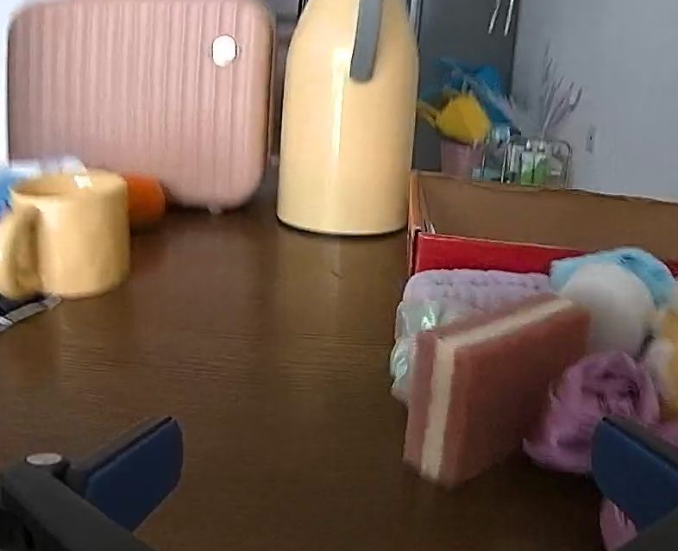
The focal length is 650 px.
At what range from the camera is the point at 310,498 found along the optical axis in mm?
270

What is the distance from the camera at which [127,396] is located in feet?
1.103

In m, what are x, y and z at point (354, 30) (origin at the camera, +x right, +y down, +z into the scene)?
(0.012, -0.227, 0.569)

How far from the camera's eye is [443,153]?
3.064 meters

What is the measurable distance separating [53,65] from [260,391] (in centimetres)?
46.8

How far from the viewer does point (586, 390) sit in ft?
0.883

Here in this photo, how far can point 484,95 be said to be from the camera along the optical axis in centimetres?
264.1

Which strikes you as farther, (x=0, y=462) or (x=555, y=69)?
(x=555, y=69)

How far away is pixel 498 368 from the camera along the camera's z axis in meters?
0.274

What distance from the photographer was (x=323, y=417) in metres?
0.333

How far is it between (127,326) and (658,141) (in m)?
1.518

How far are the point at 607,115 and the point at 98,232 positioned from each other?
181.4 centimetres

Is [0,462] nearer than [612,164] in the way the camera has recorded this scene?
Yes

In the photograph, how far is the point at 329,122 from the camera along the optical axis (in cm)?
60.7

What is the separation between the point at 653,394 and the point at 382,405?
0.145m

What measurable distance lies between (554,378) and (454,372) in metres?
0.069

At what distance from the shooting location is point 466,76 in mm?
2706

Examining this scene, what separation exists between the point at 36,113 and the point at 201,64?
0.631 feet

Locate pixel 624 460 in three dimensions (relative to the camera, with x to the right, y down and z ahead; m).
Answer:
(0.057, 0.038, 0.117)

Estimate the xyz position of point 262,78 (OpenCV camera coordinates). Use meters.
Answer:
(-0.080, -0.200, 0.637)

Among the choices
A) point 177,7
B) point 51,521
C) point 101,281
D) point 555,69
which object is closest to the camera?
point 51,521

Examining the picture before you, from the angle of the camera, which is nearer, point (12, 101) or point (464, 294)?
point (464, 294)

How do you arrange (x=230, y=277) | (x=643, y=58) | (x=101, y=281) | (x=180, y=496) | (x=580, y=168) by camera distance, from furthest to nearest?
(x=580, y=168) > (x=643, y=58) > (x=230, y=277) > (x=101, y=281) > (x=180, y=496)
